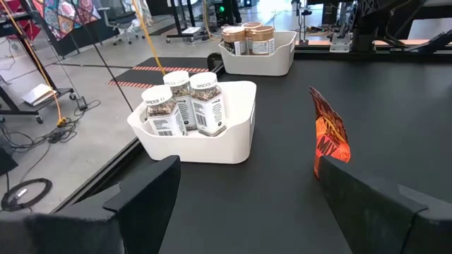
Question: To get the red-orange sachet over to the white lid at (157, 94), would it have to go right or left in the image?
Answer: Left

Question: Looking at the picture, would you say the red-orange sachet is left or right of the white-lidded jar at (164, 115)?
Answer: Right

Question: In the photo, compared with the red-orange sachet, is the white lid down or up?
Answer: Up

